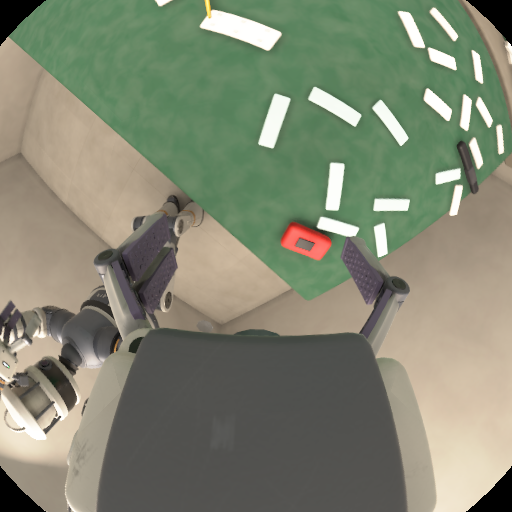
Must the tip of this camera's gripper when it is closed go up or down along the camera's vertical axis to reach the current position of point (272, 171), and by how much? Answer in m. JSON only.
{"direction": "up", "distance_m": 0.141}

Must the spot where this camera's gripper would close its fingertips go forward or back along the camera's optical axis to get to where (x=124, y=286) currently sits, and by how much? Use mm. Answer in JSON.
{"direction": "back", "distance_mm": 70}

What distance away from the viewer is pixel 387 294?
3.13 inches

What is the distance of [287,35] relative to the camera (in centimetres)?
17.4

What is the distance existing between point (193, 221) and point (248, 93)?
84.9 centimetres

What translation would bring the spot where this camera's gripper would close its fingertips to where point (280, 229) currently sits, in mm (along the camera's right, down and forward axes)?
(49, -46, 272)

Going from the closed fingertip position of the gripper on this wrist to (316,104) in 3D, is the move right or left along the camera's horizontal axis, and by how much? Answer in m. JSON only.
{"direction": "right", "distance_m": 0.098}

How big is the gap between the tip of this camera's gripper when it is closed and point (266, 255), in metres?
0.315

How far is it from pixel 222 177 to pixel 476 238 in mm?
1345

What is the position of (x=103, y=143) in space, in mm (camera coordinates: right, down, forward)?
(-1024, -755, 911)

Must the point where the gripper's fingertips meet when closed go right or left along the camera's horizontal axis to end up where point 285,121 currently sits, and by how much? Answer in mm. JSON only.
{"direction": "right", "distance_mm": 47}

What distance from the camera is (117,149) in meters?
0.951

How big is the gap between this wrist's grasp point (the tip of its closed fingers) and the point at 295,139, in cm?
25.6

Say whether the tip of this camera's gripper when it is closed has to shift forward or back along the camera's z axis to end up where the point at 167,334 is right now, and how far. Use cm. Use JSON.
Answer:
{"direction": "back", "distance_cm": 11.0}

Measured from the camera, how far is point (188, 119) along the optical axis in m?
0.274

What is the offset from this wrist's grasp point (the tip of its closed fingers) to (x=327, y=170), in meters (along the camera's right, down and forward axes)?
(0.128, -0.146, 0.189)

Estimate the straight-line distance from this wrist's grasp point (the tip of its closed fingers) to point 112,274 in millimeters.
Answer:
90

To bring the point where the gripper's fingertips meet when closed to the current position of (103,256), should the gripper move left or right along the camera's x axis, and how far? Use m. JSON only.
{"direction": "left", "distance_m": 0.074}

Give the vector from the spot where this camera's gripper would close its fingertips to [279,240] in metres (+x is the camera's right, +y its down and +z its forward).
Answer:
(0.049, -0.025, 0.288)

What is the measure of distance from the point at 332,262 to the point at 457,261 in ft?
3.109
